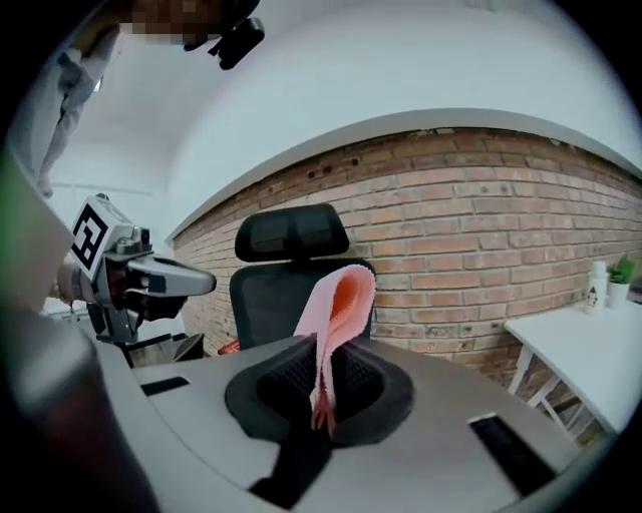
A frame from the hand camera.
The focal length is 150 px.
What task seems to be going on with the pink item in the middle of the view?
A gripper seems to be holding up or moving a pink cloth.
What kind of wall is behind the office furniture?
A brick wall with white above it
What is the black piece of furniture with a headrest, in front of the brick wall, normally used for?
It is normally used for sitting on.
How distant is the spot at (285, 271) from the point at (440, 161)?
69.7 centimeters
